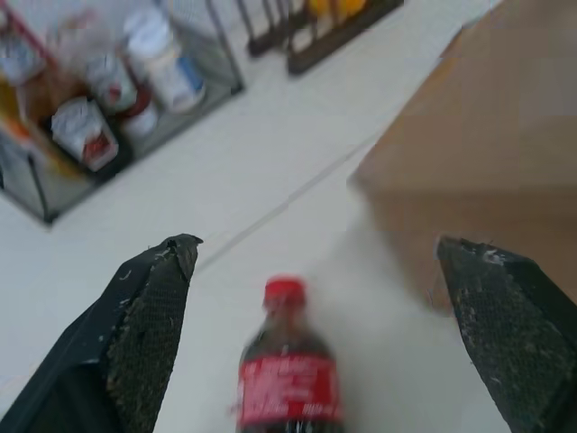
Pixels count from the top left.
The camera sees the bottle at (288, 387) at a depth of 7 inches.
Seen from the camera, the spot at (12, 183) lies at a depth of 18 inches.
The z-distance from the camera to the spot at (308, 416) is 7 inches.
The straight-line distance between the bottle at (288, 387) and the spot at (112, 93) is 16 inches.
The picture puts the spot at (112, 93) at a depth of 17 inches.
